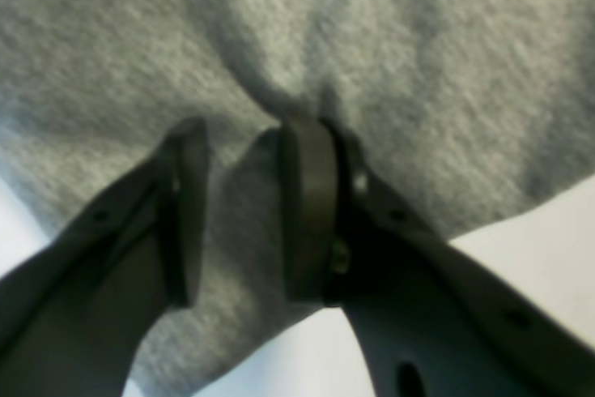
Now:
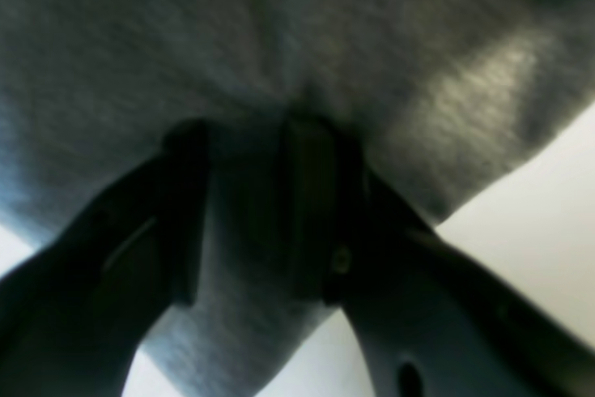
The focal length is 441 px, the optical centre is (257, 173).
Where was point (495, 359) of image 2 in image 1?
on the gripper
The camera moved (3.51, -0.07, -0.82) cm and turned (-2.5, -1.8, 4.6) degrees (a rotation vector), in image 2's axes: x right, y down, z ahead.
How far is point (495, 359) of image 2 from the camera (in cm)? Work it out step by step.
Same point in image 1: it moves with the camera, so can't triangulate
Depth ≈ 5.5 cm
